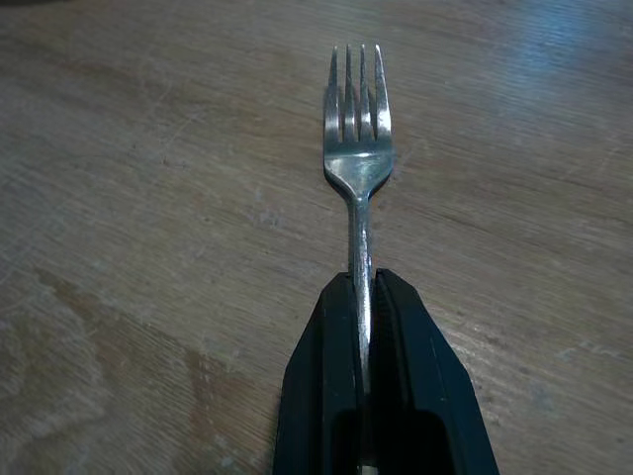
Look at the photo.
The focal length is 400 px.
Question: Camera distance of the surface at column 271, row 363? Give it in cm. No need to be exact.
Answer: 10 cm

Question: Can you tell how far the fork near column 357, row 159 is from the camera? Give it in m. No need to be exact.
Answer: 0.12 m

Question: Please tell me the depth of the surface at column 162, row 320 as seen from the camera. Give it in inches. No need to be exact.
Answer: 4 in

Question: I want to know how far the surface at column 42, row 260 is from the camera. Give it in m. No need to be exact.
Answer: 0.12 m

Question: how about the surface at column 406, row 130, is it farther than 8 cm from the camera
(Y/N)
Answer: Y

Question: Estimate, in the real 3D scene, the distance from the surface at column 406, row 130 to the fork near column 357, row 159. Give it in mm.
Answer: 28 mm

